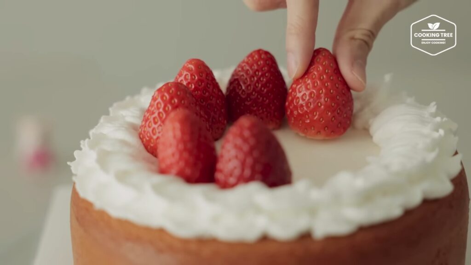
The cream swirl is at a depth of 13.6in.
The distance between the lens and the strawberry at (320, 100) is 16.2in.
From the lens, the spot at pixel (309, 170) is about 15.5in away.
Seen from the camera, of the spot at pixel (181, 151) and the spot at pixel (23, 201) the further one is the spot at pixel (23, 201).
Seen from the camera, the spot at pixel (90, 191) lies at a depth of 14.9in.
